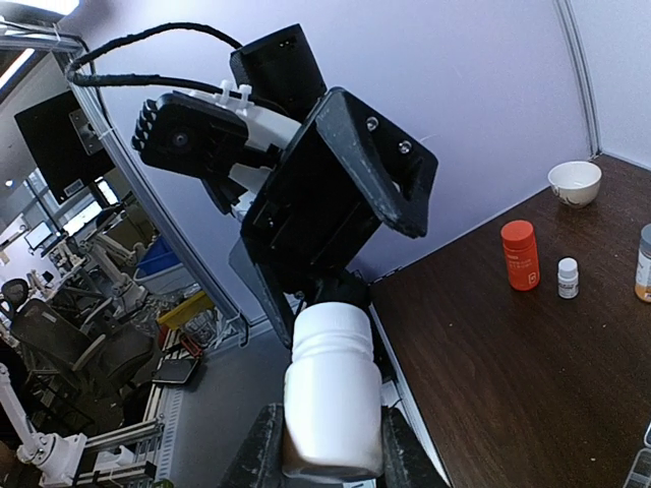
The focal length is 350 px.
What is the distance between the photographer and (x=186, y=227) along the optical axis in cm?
66.0

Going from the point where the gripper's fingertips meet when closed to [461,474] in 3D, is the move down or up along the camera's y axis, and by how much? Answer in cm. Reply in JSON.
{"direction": "down", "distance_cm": 21.9}

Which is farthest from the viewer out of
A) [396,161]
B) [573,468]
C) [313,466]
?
[573,468]

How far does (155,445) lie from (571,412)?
2.382ft

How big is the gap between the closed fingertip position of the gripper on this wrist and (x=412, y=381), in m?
0.424

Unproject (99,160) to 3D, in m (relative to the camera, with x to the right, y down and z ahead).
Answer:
(-0.530, -0.186, 0.655)

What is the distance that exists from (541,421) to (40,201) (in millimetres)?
4600

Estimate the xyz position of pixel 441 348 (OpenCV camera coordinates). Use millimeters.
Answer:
(171, 164, 495)

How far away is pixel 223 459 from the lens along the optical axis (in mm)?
480

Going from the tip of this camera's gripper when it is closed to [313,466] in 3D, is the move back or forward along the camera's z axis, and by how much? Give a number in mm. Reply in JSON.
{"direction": "back", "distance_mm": 23}

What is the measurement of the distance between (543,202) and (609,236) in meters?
0.190

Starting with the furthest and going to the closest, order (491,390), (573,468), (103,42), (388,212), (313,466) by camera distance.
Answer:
(103,42) > (491,390) > (573,468) > (388,212) > (313,466)

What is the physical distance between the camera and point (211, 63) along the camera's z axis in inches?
21.26

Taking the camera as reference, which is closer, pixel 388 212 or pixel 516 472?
pixel 388 212

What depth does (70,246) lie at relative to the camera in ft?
10.200

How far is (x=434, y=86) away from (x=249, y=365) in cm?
67.3

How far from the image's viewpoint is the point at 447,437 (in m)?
0.371

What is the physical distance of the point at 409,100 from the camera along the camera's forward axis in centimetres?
62.5

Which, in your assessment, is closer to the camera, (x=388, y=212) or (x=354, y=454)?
(x=354, y=454)

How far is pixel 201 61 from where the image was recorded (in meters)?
0.535

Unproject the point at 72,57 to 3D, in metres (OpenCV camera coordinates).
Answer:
(-0.489, -0.349, 0.462)

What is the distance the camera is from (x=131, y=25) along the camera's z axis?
0.475m

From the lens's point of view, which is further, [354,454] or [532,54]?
[532,54]

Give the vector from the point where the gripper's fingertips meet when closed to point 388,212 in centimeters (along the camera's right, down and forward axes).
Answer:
(1.8, -6.4, 2.2)

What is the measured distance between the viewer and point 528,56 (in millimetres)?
612

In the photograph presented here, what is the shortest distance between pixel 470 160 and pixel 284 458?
731 mm

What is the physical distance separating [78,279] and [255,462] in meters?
4.206
